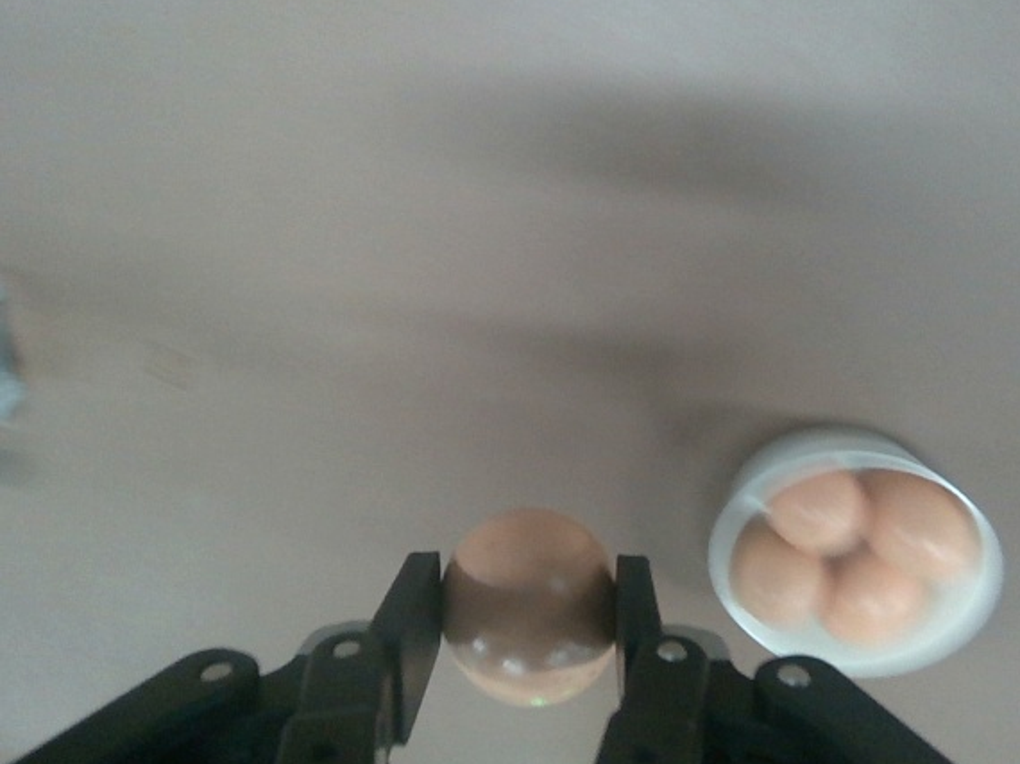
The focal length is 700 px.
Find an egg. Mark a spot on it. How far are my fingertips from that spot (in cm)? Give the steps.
Where the fingertips would meet: pixel (531, 598), depth ≈ 16.4 cm
Egg: pixel (525, 602), depth ≈ 14.6 cm
Forward = object depth - fingertip depth = 14.6 - 16.4 = -1.8 cm
Right of the fingertips ≈ 0.0 cm
Down from the fingertips ≈ -0.6 cm
Straight-line distance = sqrt(forward^2 + right^2 + down^2) = sqrt((-1.8)^2 + 0.0^2 + (-0.6)^2) = 1.9 cm
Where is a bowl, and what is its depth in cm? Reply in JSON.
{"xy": [856, 655], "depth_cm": 32.7}
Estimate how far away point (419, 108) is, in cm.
30.5
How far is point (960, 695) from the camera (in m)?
0.380
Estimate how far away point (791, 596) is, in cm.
30.8
